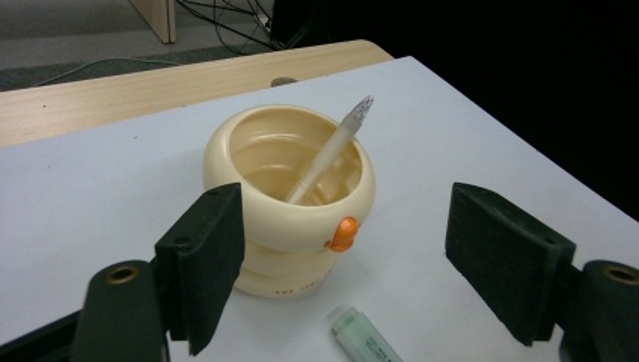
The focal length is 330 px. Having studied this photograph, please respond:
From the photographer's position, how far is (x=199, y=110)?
33.3 centimetres

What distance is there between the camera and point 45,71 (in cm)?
124.7

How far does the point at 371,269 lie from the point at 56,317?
0.21m

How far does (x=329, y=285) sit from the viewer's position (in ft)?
0.81

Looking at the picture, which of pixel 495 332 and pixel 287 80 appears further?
pixel 287 80

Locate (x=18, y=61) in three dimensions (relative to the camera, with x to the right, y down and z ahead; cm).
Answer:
(-114.8, -45.9, 124.3)

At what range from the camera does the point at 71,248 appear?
21.5 centimetres

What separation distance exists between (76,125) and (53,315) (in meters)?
0.19

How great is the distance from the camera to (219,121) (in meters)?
0.33

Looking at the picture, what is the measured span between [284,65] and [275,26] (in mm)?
1162

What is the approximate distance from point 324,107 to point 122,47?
1484mm

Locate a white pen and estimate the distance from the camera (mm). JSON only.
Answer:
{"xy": [324, 156], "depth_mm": 198}

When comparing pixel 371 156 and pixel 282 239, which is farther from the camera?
pixel 371 156

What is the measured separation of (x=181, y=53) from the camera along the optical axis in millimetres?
1551

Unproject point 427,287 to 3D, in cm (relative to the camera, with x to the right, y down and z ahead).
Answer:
(8.9, 8.8, 27.0)

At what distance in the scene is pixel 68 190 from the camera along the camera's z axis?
240 millimetres

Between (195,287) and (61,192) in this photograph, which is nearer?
(195,287)

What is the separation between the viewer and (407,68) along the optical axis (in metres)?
0.52
